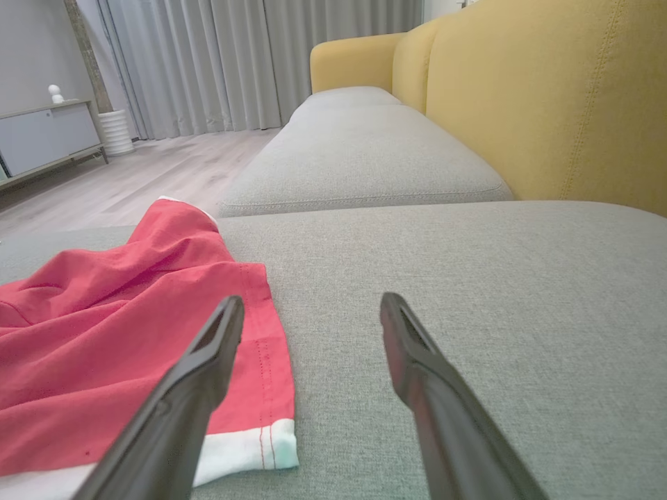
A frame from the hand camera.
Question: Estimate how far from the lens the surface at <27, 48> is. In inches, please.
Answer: about 92.8 inches

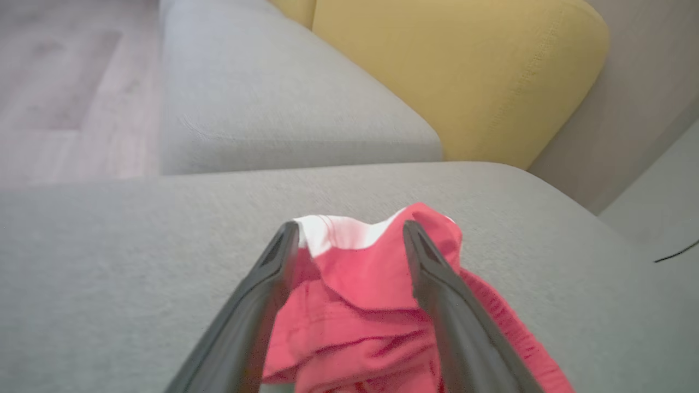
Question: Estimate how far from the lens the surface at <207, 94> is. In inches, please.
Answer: about 17.3 inches

